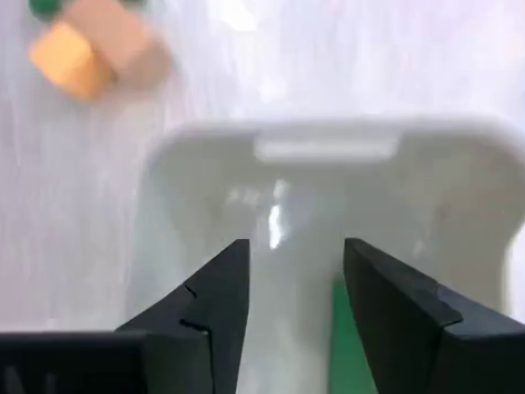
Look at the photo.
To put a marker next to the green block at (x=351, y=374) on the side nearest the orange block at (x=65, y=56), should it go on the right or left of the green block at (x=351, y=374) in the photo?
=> Left
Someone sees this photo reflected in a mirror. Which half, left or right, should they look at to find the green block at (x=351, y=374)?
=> Left
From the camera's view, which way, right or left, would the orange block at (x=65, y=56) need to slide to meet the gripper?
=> Right
